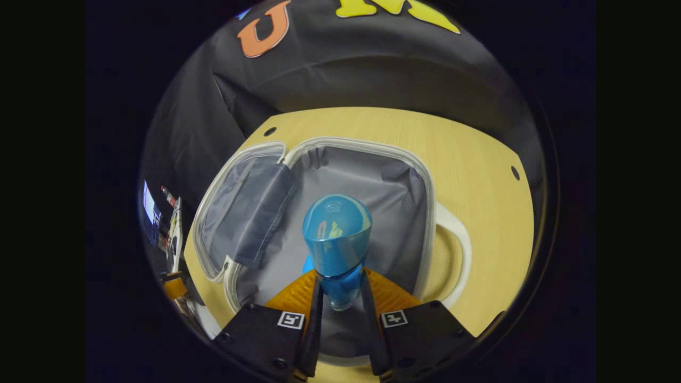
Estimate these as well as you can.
Please tell me whether the spot at pixel (292, 206) or the spot at pixel (385, 301) is farther from the camera.
Options: the spot at pixel (385, 301) | the spot at pixel (292, 206)
the spot at pixel (292, 206)
The spot at pixel (291, 83): less than 0.2 m from camera?
Options: Yes | No
No
Next, the distance between the spot at pixel (275, 262) and the spot at pixel (291, 83).
Options: 0.606 m | 0.165 m | 0.316 m | 0.086 m
0.606 m
How far do you reckon the spot at pixel (281, 244) is from the spot at pixel (385, 301)?
Options: 0.412 m | 0.211 m
0.211 m
Please tell me the depth of the spot at pixel (300, 293) as seen from the camera.
Options: 0.204 m | 0.100 m | 0.049 m
0.100 m
Please report the distance between the lens and the spot at pixel (281, 244).
Options: 0.458 m | 0.262 m
0.262 m
